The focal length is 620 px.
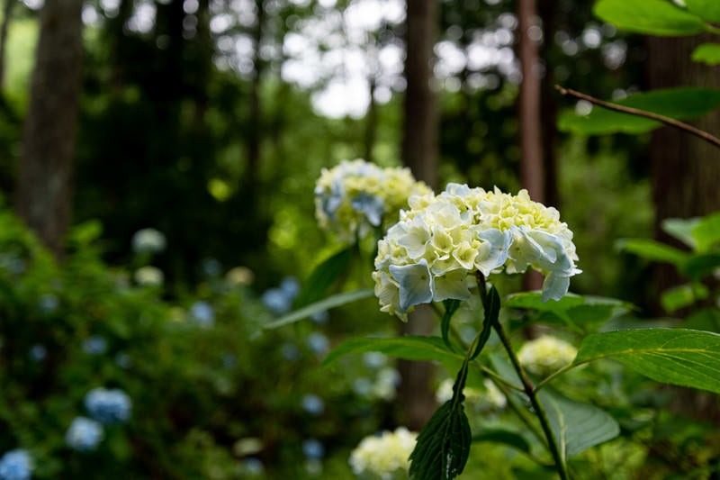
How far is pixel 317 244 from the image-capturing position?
10.2 meters

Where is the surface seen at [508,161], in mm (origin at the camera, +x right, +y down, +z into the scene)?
(1701, -894, 7082)

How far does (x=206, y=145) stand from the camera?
7.01 meters

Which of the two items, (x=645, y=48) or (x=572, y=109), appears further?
(x=572, y=109)

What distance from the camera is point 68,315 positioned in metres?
2.69

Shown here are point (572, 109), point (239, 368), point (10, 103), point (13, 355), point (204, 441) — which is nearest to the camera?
point (13, 355)

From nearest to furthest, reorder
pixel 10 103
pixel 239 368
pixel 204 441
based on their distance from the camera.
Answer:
pixel 204 441, pixel 239 368, pixel 10 103

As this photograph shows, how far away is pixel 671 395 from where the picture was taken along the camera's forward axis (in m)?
1.57

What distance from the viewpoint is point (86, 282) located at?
9.41 feet

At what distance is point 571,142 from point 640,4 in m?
8.20

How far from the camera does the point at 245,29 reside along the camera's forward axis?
10.4 m

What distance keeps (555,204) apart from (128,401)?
4794 millimetres

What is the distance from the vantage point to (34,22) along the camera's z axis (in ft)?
43.2

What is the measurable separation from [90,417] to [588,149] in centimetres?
578

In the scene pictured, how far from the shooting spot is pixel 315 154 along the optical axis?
12047 mm

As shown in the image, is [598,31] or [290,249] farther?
[290,249]

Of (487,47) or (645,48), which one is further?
(487,47)

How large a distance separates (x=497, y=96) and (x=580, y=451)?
23.6 ft

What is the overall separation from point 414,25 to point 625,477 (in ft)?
10.4

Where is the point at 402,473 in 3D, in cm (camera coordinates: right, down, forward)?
(9, 48, 127)

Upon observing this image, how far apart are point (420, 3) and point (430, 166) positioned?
111 cm

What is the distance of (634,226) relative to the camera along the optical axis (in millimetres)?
10406

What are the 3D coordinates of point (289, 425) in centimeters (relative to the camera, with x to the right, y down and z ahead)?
(-45, 117, 393)
